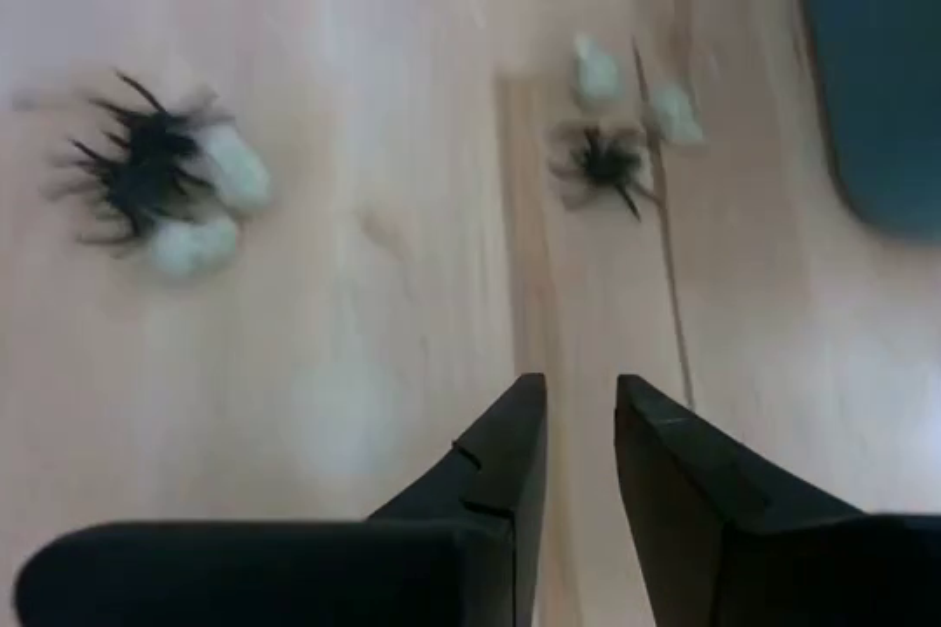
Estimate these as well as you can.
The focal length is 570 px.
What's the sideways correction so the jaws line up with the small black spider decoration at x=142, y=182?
left 0.107 m
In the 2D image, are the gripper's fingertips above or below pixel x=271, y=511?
above
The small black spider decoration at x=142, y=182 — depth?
0.136 m
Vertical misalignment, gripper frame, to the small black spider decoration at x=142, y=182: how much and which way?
up 0.037 m
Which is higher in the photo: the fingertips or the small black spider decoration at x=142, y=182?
the small black spider decoration at x=142, y=182
